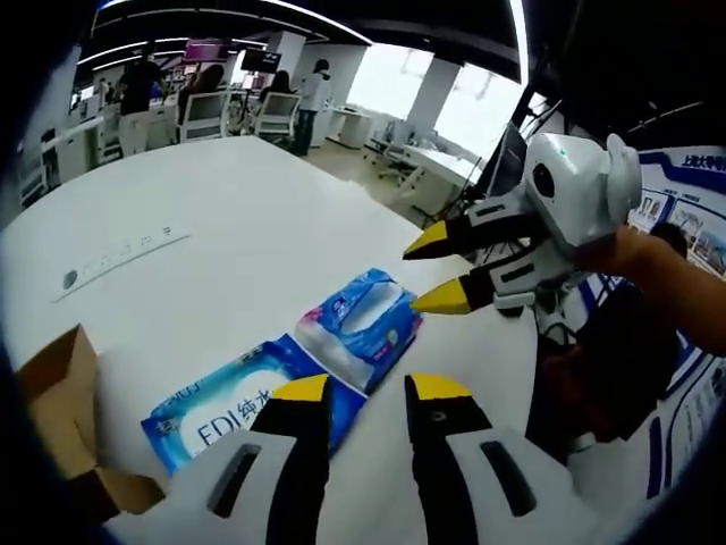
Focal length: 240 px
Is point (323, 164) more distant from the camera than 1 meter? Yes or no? Yes
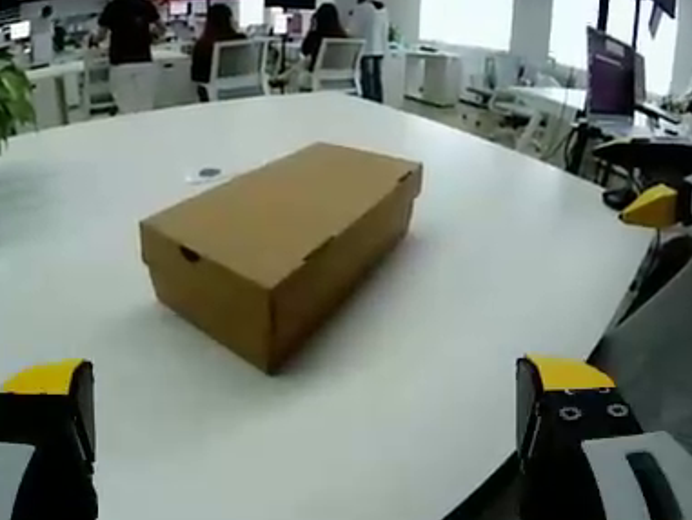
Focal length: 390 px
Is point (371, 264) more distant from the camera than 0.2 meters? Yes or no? Yes
